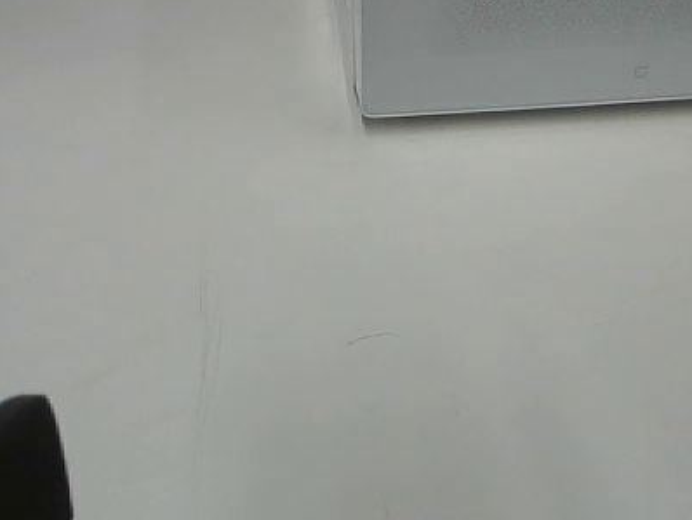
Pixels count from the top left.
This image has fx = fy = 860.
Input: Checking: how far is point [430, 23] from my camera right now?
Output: Roughly 48.3 centimetres.
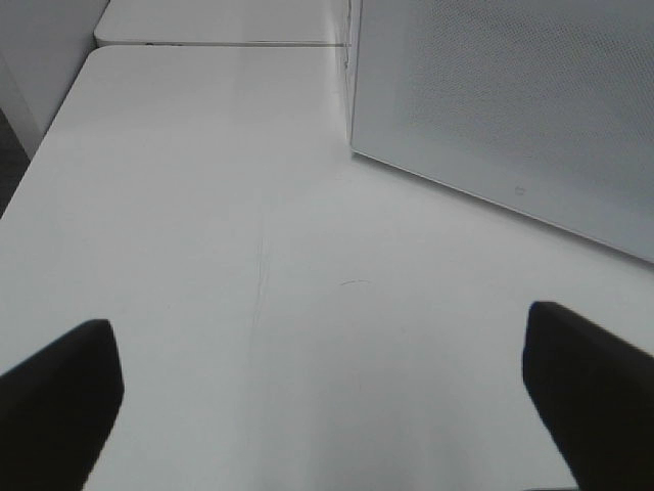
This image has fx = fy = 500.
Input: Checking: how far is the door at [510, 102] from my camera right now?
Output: Roughly 39.5 centimetres.
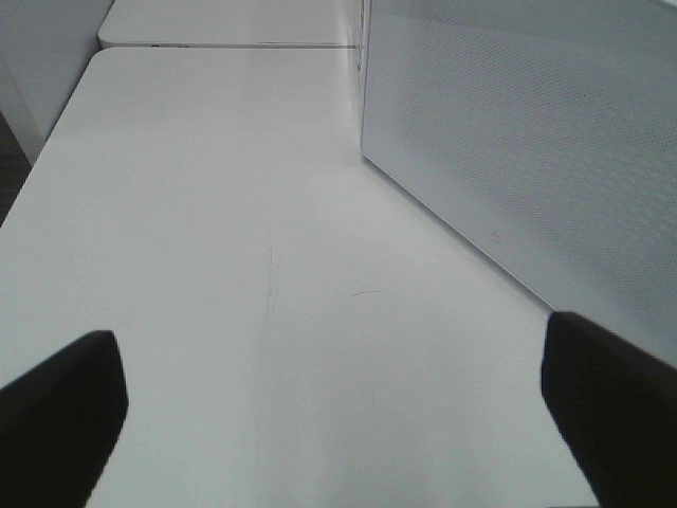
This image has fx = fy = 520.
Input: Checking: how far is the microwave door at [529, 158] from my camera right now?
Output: Roughly 37.3 centimetres.
